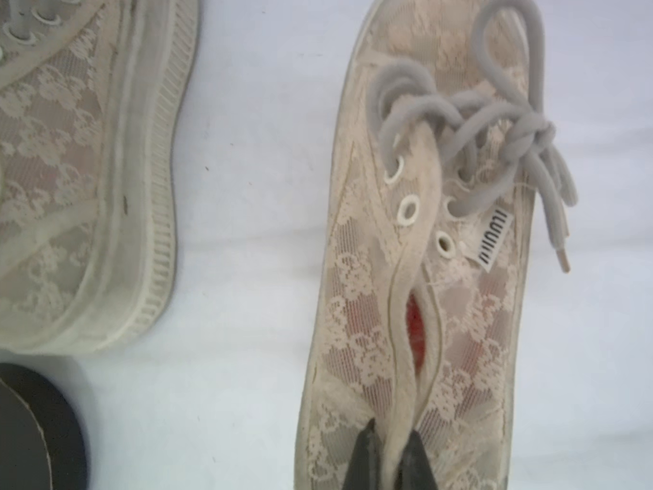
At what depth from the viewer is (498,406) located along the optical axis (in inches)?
3.56

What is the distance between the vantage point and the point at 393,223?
0.094m

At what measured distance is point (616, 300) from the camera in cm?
13.9

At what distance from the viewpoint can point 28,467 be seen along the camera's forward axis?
0.579 feet

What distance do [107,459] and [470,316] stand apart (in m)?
0.203

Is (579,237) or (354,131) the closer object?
(354,131)

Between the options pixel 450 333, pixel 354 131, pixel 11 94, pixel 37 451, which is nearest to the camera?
pixel 450 333

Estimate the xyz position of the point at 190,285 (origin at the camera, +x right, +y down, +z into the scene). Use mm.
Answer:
(-72, 21, 190)

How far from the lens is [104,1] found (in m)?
0.161

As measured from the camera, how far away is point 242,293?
183 millimetres

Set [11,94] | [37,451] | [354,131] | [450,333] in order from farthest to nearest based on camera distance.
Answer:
[37,451] → [11,94] → [354,131] → [450,333]

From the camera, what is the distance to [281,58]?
198 mm

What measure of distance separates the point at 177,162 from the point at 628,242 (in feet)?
0.811

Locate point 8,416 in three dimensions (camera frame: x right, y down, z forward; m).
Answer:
(-0.152, 0.079, 0.181)

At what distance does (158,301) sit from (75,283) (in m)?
0.036

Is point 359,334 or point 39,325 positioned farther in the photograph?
point 39,325

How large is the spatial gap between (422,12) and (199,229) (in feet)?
0.484

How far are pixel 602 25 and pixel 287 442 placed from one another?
270 mm

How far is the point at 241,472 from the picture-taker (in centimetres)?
17.0

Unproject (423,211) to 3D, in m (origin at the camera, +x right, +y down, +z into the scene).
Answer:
(0.028, -0.009, 0.090)

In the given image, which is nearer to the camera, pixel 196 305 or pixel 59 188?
pixel 59 188

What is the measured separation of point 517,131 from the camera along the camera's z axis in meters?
0.103

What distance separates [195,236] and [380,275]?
0.435 ft
